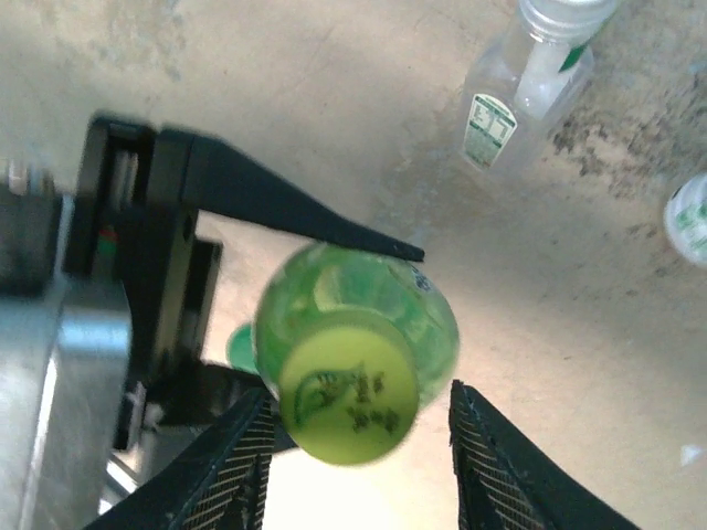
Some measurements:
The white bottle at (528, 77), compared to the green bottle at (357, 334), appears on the right side in the image.
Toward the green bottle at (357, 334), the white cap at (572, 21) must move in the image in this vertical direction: down.
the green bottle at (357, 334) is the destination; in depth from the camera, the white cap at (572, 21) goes closer
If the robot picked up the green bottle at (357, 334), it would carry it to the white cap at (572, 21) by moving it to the right in the frame.
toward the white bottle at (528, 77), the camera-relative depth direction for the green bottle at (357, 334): farther
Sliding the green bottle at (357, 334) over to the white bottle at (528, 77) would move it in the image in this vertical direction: up.
